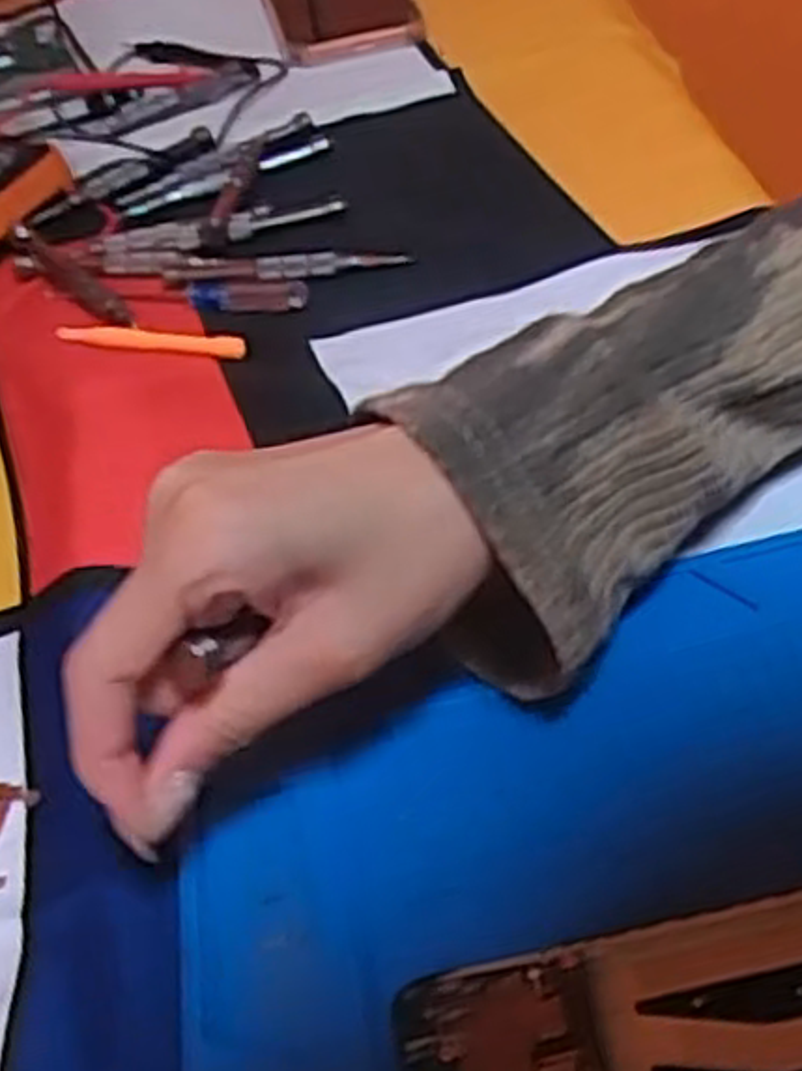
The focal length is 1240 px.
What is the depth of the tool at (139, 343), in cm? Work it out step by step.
Edges: (56, 332), (246, 350)
True size parallel to the image plane: about 7.6 cm
Size in the image = sqrt((246 - 56)^2 + (350 - 332)^2) = 191 px
Distance = focal length * true size / size in the image = 1240 * 7.6 / 191 = 49.3 cm
